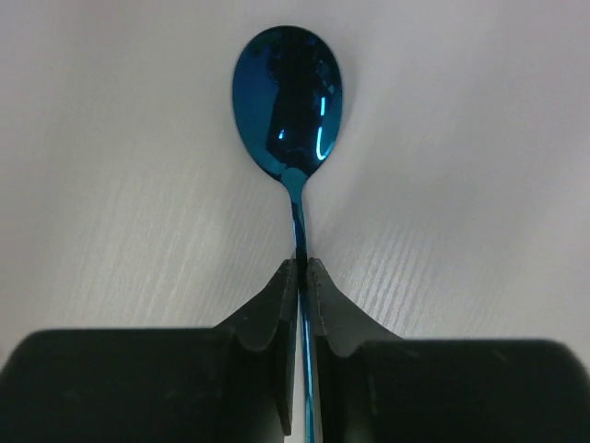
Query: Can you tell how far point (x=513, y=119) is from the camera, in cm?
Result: 14.0cm
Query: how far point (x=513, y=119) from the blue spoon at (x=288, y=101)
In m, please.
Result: 0.089m
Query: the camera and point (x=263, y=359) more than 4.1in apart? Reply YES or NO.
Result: NO
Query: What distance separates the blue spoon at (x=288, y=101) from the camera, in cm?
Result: 12.7cm
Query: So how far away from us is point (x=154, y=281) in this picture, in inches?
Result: 5.8in
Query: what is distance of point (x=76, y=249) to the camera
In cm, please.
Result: 14.3cm
